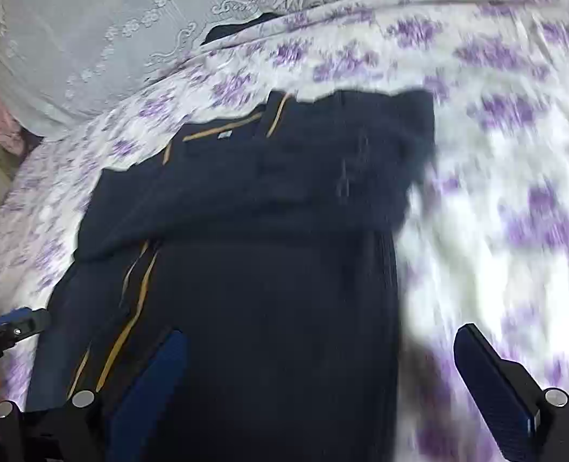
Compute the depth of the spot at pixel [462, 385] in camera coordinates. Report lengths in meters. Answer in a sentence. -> The camera is separated from the spot at pixel [462, 385] by 0.105 m.
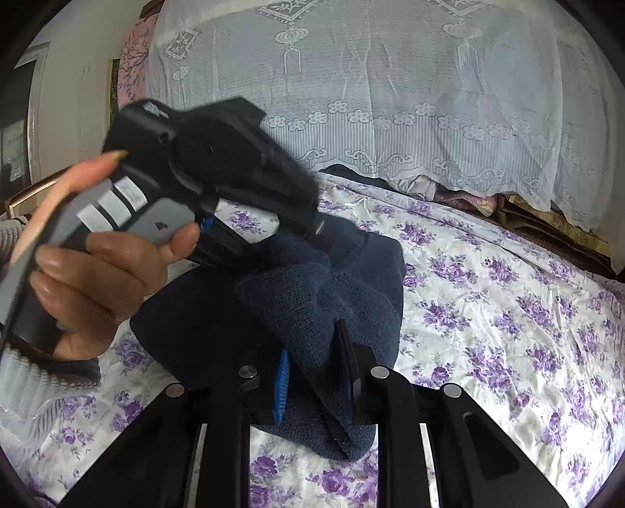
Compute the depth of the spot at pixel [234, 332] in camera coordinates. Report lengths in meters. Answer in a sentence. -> The camera is separated from the spot at pixel [234, 332] by 0.189 m.
